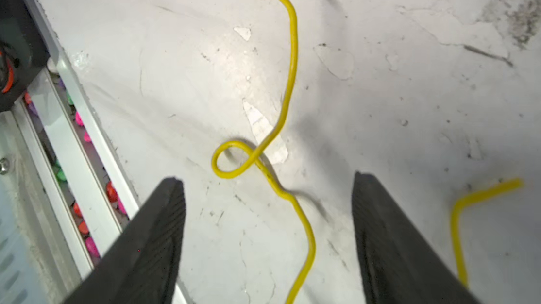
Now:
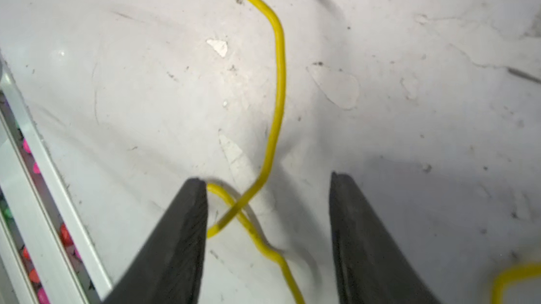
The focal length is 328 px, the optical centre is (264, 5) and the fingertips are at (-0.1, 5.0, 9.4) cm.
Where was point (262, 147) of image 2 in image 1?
[277, 111]
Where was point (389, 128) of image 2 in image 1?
[376, 93]
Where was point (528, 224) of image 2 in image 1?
[479, 162]
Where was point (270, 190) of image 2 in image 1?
[284, 144]
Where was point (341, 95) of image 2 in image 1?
[339, 68]
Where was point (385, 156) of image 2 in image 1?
[373, 114]
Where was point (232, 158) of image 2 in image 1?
[254, 120]
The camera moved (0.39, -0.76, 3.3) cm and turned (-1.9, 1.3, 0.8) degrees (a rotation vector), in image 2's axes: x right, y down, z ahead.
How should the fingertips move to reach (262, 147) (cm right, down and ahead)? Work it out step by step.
In image 1: (277, 111)
Lens distortion: small
Without the rotation = (277, 111) rotated by (1.9, -1.3, -0.8) degrees = (271, 99)
Parallax in y = 99 - 147 = -48 px
Pixels from centre = 99 - 5 = 94 px
Depth = (focal length * move down - pixels from centre * move ahead) / parallax = (328 * (-0.76) - 94 * 3.3) / (-48) = (-249.28 - 310.2) / (-48) = -559.48 / (-48) = 11.7 cm
Right of the camera ~ -0.1 cm
Down from the camera ~ 4.7 cm
From the fingertips = (right, down, depth) - fingertips = (-0.1, 4.7, 11.7) - (-0.1, 5.0, 9.4) = (0.0, -0.3, 2.3) cm
If I closed now, would that point be between the fingertips? no
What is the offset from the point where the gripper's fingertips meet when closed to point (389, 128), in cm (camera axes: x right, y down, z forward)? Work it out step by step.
In image 1: (376, 93)
Lens distortion: small
Without the rotation = (376, 93) rotated by (1.9, -1.3, -0.8) degrees = (368, 79)
Parallax in y = 79 - 128 = -49 px
Pixels from centre = 79 - 5 = 74 px
Depth = (focal length * move down - pixels from centre * move ahead) / parallax = (328 * (-0.76) - 74 * 3.3) / (-49) = (-249.28 - 244.2) / (-49) = -493.48 / (-49) = 10.1 cm
Right of the camera ~ 3.8 cm
Down from the camera ~ 3.6 cm
From the fingertips = (right, down, depth) - fingertips = (3.8, 3.6, 10.1) - (-0.1, 5.0, 9.4) = (3.9, -1.4, 0.7) cm
If I closed now, would that point be between the fingertips? maybe
